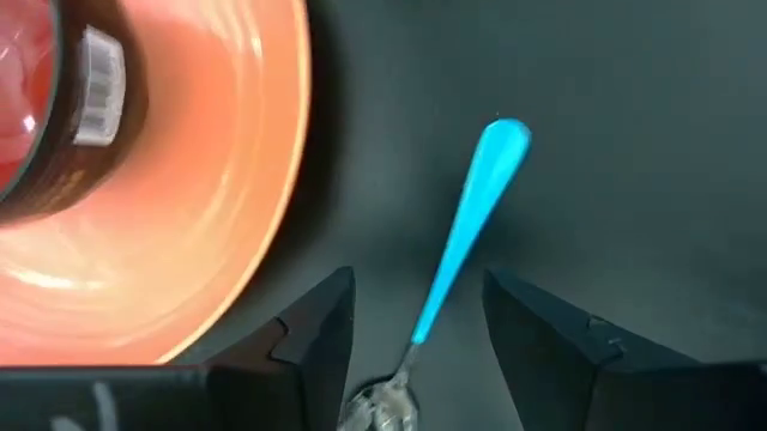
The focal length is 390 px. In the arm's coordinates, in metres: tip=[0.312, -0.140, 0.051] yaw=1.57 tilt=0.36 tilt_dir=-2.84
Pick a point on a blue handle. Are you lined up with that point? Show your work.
Blue handle: at (472, 216)
Where the gripper would land: (425, 261)
Offset right in the picture ≈ 0.020 m
Offset up in the picture ≈ 0.020 m
Picture right, in the arm's axes = (cos(yaw), sin(yaw)) = (cos(1.57), sin(1.57)) = (0.001, 1.000)
Picture up, in the arm's axes = (-sin(yaw), cos(yaw)) = (-1.000, 0.001)
Move = offset right × picture right + offset up × picture up = 0.020 × (0.001, 1.000) + 0.020 × (-1.000, 0.001) = (-0.020, 0.020) m
New position = tip + move = (0.312, -0.140) + (-0.020, 0.020) = (0.292, -0.120) m
Length of the move = √((-0.020)² + 0.020²) = 0.028 m
Lined up (within 0.02 m)? 0.028 ≥ 0.02, so no
